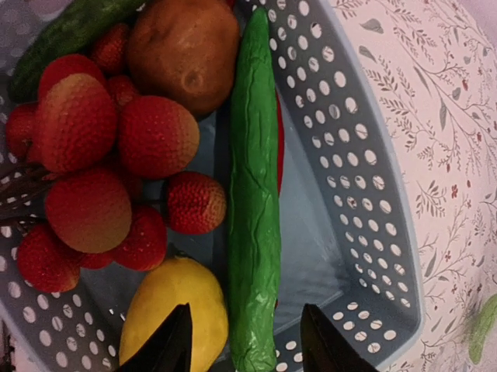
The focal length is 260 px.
Question: In the camera's picture, would you move the gripper up or down to point at the blue basket at (x=365, y=194)?
Answer: Up.

Question: Please tell me the depth of the blue basket at (x=365, y=194) as seen from the camera.
Answer: 14.7 centimetres.

Question: The long green vegetable at (x=252, y=194) sideways from the fingers: how far?
Answer: Right by 0.3 centimetres.

Question: Would you say the blue basket at (x=365, y=194) is left or right of the gripper?
Answer: Right.

Question: Forward distance along the approach axis, fingertips to the long green vegetable at (x=252, y=194)?
Answer: 6.1 centimetres.

Question: In the picture from the camera on the wrist, what's the up/down difference between the long green vegetable at (x=252, y=194) and the gripper's direction line?
Answer: Up by 2.2 centimetres.

